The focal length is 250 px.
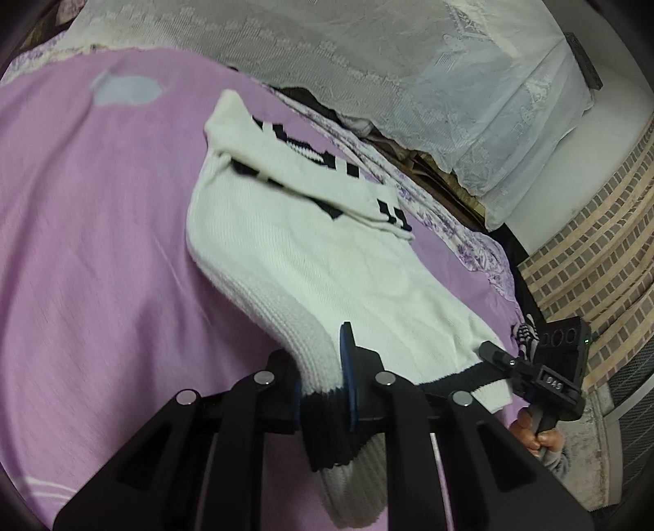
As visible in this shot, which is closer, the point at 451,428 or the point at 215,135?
the point at 451,428

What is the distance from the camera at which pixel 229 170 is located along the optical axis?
0.791 ft

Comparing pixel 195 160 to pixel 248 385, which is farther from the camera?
pixel 195 160

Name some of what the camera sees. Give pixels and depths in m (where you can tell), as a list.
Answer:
- white sweater (311,261): 0.225 m
- pink blanket (94,229)

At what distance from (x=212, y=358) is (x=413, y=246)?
1.245 ft

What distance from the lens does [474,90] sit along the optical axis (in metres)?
0.555

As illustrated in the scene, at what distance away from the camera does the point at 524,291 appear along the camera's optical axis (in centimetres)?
73.3

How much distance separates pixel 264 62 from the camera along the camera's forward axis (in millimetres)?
537

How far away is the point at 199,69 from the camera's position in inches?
15.32

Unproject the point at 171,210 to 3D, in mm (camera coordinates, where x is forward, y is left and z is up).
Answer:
(161, 115, 44)

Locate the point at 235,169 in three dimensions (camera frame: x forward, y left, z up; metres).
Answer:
(0.249, 0.098, 0.110)

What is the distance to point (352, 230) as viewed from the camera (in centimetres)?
31.7

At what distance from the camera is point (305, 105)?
25.73 inches

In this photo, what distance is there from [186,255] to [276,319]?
0.090 meters

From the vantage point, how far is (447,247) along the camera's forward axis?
1.832 feet

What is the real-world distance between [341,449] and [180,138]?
30.5 cm

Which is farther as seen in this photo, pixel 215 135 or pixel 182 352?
pixel 215 135

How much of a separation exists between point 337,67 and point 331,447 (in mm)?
826
